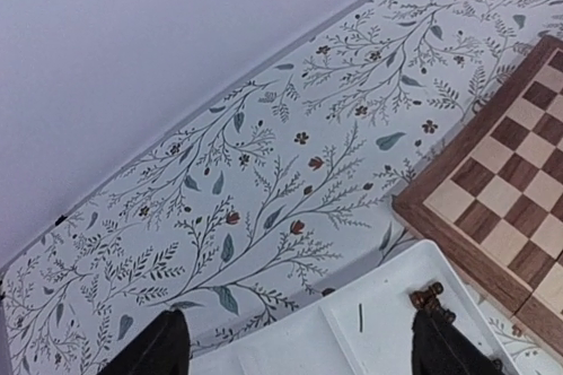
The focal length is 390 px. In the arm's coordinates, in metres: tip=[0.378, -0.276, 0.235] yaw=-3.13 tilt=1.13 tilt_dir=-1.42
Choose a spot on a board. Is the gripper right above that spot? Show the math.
Board: at (540, 200)
Where the gripper would land: (381, 370)
Gap right in the picture ≈ 0.154 m
Gap up in the picture ≈ 0.114 m
Picture right, in the arm's axes = (cos(yaw), sin(yaw)) = (cos(-3.13), sin(-3.13)) = (-1.000, -0.012)
Picture up, in the arm's axes = (-sin(yaw), cos(yaw)) = (0.012, -1.000)
Move = gap right × picture right + gap up × picture up = 0.154 × (-1.000, -0.012) + 0.114 × (0.012, -1.000) = (-0.153, -0.116) m
Target = tip + move = (0.378, -0.276) + (-0.153, -0.116) = (0.225, -0.392) m
Distance to move = √((-0.153)² + (-0.116)²) = 0.192 m
Lined up (within 0.02 m)? 0.192 ≥ 0.02, so no
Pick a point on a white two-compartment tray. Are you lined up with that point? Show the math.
White two-compartment tray: at (313, 358)
Where the gripper would land: (381, 370)
Gap right in the picture ≈ -0.057 m
Gap up in the picture ≈ 0.015 m
Picture right, in the arm's axes = (cos(yaw), sin(yaw)) = (cos(-3.13), sin(-3.13)) = (-1.000, -0.012)
Picture up, in the arm's axes = (-sin(yaw), cos(yaw)) = (0.012, -1.000)
Move = gap right × picture right + gap up × picture up = -0.057 × (-1.000, -0.012) + 0.015 × (0.012, -1.000) = (0.057, -0.014) m
Target = tip + move = (0.378, -0.276) + (0.057, -0.014) = (0.435, -0.290) m
Distance to move = √(0.057² + (-0.014)²) = 0.059 m
Lined up (within 0.02 m)? 0.059 ≥ 0.02, so no
